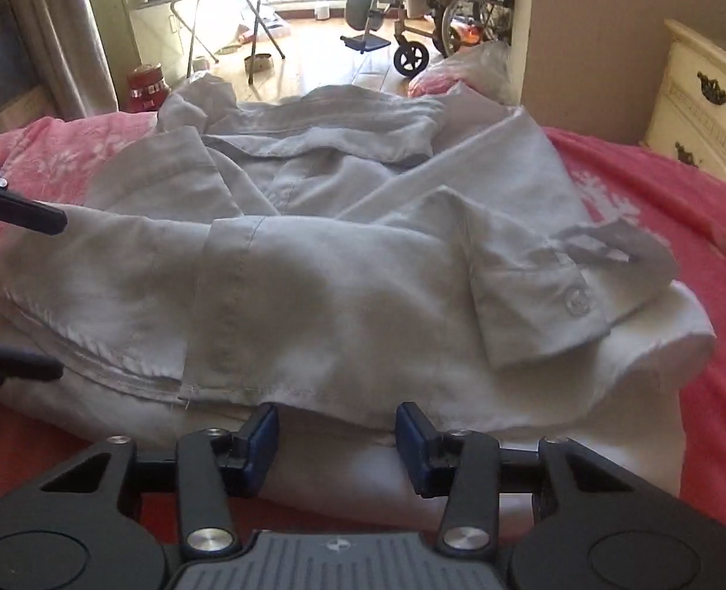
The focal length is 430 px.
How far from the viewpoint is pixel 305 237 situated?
19.9 centimetres

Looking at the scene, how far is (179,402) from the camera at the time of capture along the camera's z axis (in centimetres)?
17.2

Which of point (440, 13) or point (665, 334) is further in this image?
point (440, 13)

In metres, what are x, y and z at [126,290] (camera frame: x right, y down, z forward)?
(-0.121, -0.003, 0.203)

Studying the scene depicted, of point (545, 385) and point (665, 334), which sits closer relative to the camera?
point (665, 334)

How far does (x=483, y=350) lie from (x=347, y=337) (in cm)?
6.2

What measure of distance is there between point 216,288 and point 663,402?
0.21 m

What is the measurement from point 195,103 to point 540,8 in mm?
1075

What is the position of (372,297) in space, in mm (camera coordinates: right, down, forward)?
(4, 1, 186)

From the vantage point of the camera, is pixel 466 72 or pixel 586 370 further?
pixel 466 72

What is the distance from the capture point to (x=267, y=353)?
178 mm

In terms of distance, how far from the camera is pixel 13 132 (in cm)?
44.1

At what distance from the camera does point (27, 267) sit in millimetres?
209

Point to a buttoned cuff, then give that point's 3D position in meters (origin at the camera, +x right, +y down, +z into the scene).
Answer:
(571, 305), at (0.094, 0.004, 0.184)

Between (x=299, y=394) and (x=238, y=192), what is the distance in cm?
16.4

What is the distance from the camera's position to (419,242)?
20.6 centimetres

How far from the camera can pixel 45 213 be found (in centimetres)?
19.3

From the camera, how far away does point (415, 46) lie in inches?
63.73

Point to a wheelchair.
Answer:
[460, 16]
